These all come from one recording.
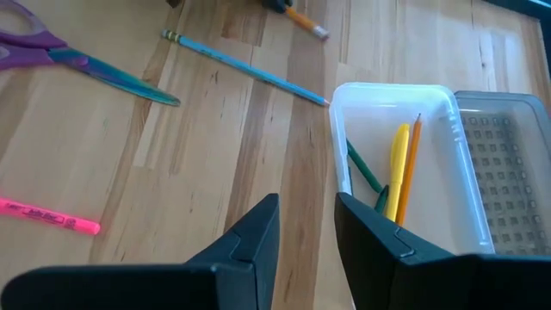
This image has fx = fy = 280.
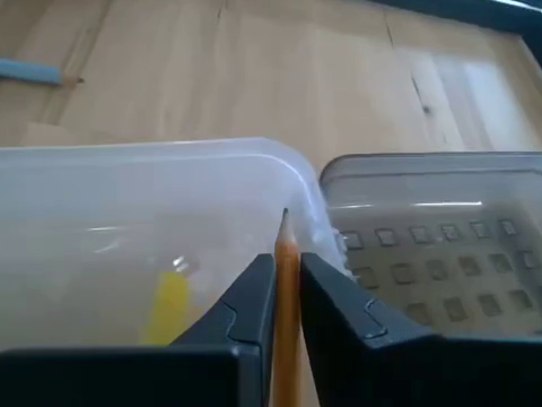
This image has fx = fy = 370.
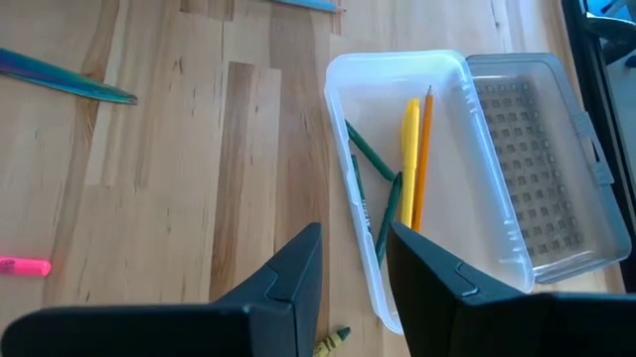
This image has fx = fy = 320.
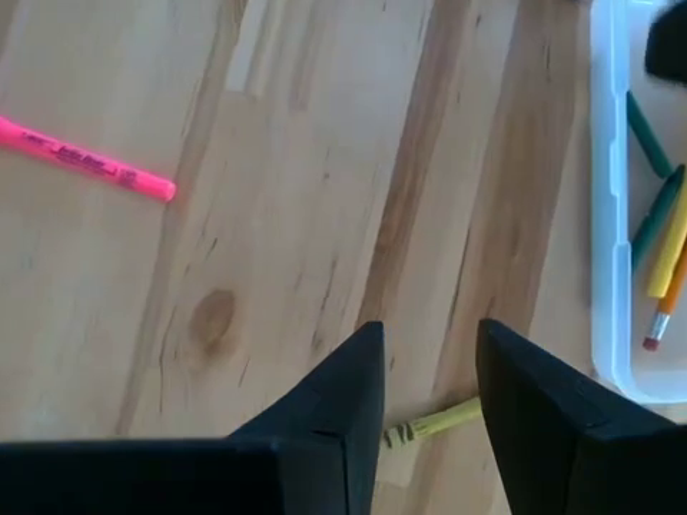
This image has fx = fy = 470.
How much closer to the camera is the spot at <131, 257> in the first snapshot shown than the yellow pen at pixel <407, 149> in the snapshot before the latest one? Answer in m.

0.063 m.

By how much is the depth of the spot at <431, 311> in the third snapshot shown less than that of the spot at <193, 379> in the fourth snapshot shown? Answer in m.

0.149 m.

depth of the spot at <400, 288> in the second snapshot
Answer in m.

0.149 m.

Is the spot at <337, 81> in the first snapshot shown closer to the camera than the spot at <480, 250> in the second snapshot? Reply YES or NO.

NO.

